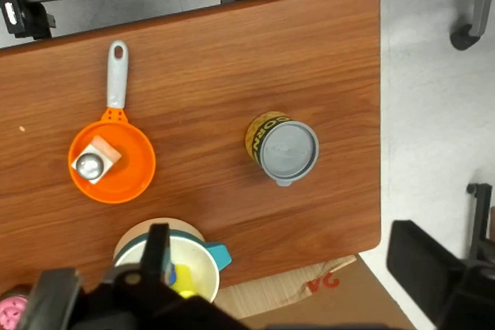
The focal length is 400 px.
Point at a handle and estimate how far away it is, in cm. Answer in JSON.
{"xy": [117, 78], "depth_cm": 39.1}
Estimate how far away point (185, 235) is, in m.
0.44
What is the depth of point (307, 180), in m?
0.50
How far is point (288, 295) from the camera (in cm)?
54.7
